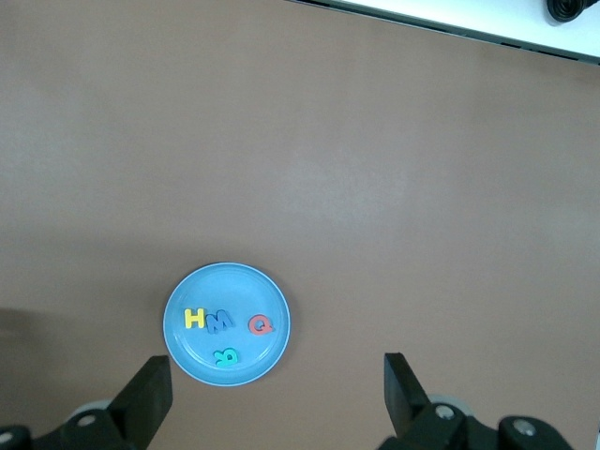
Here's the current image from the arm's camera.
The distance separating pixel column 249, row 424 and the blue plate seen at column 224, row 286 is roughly 9 inches.
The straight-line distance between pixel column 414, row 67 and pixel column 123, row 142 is 19 inches.
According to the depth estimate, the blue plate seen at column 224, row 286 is 23 inches from the camera.
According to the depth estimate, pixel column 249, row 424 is 24 inches from the camera.
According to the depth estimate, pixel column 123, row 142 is 23 inches from the camera.
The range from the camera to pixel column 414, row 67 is 24 inches.
